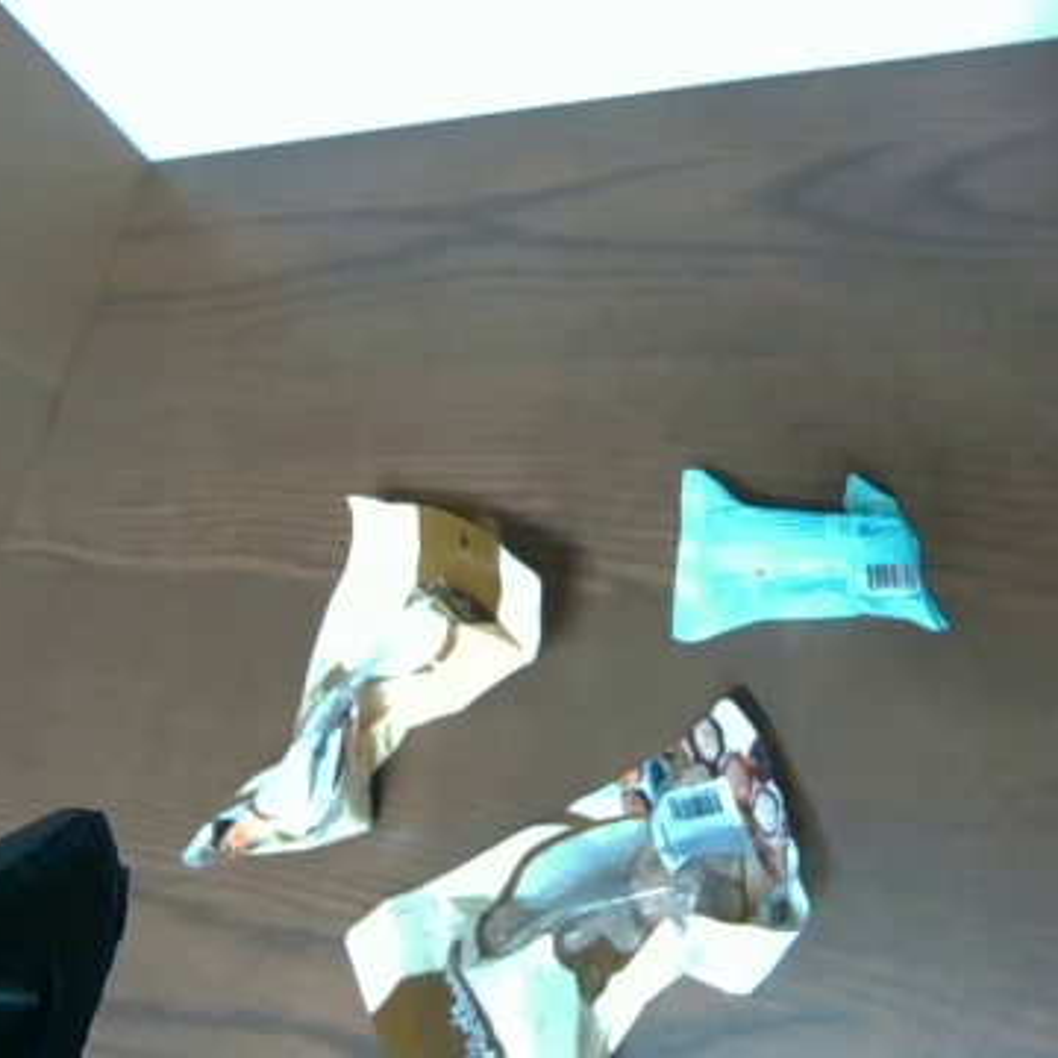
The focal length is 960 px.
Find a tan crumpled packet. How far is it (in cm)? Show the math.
Location: (383, 683)
Edge pixels: (316, 848), (469, 517)
Size in the image = sqrt((469 - 316)**2 + (848 - 517)**2) = 365 px
Real size ~ 18.2 cm
Depth = focal length * real size / size in the image = 960 * 18.2 / 365 = 47.9 cm
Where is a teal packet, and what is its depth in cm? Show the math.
Location: (803, 559)
Edge pixels: (677, 556), (921, 556)
Size in the image = 921 - 677 = 244 px
Real size ~ 11.3 cm
Depth = focal length * real size / size in the image = 960 * 11.3 / 244 = 44.5 cm
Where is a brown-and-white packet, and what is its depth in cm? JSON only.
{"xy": [609, 918], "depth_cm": 42.5}
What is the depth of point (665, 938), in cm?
41.0
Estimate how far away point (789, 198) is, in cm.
56.8
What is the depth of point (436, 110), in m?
0.691
